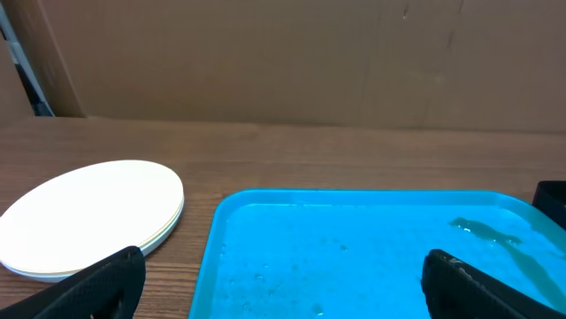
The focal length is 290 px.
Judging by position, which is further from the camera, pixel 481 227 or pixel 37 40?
pixel 37 40

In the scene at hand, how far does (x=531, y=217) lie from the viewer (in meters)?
0.362

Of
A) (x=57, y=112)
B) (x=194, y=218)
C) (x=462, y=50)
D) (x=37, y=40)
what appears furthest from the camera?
(x=57, y=112)

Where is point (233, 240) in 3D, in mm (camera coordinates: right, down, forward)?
(-57, 89, 319)

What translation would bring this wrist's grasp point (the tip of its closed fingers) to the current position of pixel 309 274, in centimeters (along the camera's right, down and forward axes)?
(2.5, 7.9, 18.9)

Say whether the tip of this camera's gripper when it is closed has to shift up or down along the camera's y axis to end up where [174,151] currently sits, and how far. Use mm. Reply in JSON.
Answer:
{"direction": "up", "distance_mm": 50}

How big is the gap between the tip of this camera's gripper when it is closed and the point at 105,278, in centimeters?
5.0

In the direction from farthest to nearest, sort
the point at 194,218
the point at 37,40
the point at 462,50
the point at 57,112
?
the point at 57,112, the point at 37,40, the point at 462,50, the point at 194,218

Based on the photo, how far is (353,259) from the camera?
30.3 cm

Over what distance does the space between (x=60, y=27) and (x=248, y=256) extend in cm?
61.2

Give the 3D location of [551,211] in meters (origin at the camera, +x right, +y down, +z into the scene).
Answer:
(0.328, 0.062, 0.349)

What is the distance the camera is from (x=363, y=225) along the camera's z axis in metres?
0.349

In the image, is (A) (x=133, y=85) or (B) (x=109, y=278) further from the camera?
(A) (x=133, y=85)

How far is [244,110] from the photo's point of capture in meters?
0.617

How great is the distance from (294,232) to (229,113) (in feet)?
1.209

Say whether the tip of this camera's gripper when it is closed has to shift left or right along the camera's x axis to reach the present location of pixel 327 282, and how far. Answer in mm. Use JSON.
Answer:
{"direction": "right", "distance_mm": 43}

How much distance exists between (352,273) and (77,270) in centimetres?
26.3

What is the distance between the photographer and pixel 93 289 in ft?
0.231

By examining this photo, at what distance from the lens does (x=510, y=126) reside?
0.618 m

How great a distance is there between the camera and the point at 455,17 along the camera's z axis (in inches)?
19.78

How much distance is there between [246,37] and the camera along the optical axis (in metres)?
0.537

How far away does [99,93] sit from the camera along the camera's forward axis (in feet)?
2.098

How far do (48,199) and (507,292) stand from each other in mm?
432

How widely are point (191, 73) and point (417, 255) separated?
51.6cm

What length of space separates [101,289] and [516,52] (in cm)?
70.7

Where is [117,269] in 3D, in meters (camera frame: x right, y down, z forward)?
(-0.047, 0.031, 0.080)
